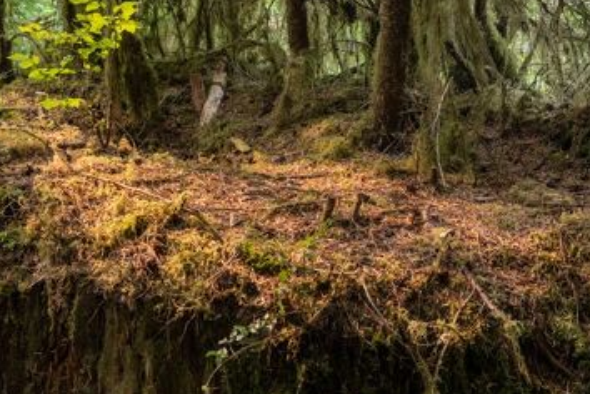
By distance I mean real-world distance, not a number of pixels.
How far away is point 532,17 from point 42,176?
193 inches

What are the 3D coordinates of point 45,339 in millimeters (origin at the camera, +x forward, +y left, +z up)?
(3208, 1209, -683)

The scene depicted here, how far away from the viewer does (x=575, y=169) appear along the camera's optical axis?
4.67 meters

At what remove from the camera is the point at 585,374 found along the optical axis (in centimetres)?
295

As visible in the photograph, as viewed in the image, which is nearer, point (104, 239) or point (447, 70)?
point (104, 239)

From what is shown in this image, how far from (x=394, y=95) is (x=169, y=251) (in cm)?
228

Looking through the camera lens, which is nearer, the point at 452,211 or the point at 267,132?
the point at 452,211

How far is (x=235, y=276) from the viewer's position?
301 centimetres

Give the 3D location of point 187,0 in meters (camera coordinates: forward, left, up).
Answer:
(6.08, 1.05, 1.92)

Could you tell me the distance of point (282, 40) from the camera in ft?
22.5

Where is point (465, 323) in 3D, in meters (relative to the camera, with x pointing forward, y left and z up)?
(2.91, -0.77, -0.56)

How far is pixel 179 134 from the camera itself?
5.07 m

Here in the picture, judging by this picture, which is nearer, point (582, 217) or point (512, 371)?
point (512, 371)

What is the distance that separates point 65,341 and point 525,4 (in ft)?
15.4

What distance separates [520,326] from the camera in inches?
115

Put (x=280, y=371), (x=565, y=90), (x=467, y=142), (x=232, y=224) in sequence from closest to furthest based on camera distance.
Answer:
(x=280, y=371) → (x=232, y=224) → (x=467, y=142) → (x=565, y=90)

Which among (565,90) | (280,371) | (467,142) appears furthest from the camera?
(565,90)

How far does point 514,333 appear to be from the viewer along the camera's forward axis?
9.46 ft

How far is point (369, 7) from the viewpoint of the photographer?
593 cm

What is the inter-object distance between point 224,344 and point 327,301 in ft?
1.61

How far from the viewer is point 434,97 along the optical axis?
13.9ft

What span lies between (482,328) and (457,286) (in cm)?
23

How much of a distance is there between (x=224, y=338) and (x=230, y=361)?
0.36 ft
